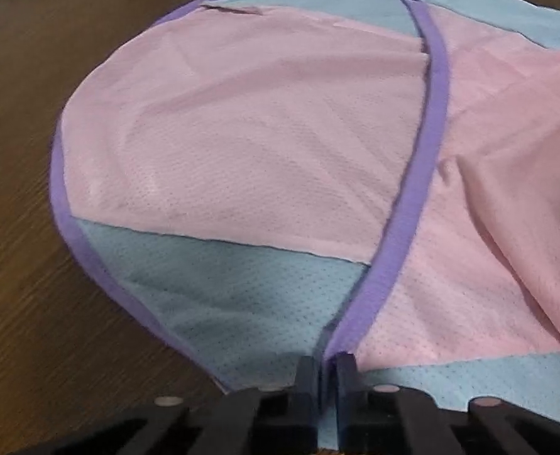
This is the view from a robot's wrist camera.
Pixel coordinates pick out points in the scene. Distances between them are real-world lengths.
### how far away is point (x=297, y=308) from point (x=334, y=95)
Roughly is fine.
0.11 m

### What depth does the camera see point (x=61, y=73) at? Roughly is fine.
0.29 m

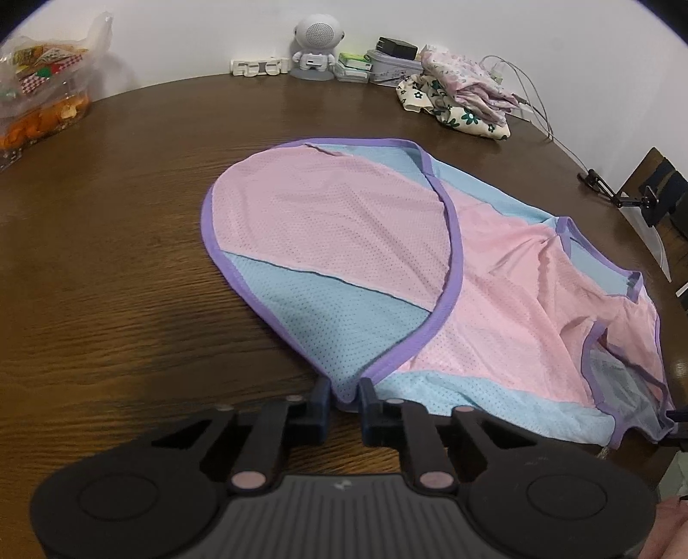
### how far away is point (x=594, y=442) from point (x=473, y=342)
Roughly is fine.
0.13 m

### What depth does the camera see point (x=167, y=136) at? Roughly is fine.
0.29 m

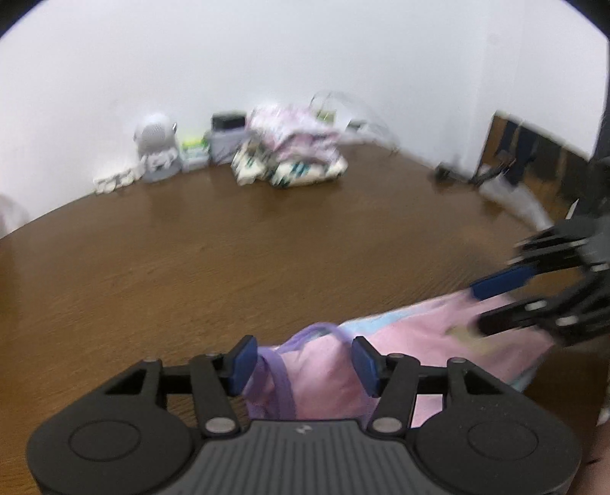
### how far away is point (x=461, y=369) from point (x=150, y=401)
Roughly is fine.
0.10 m

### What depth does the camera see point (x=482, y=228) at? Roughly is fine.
0.39 m

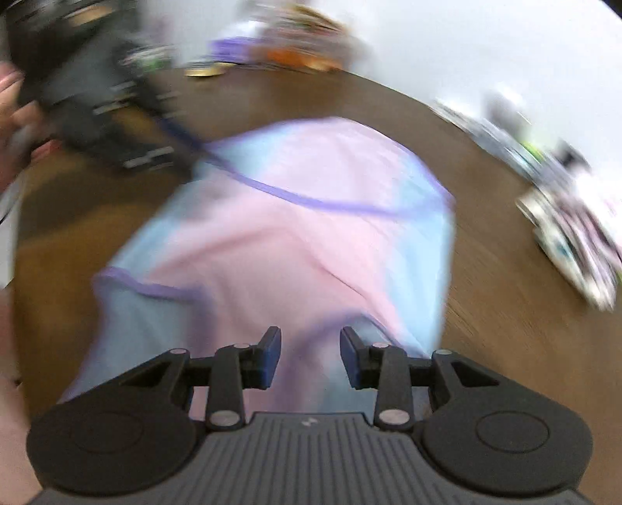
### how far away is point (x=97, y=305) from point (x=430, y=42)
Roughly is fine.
0.72 m

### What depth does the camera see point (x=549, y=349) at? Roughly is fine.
0.20 m

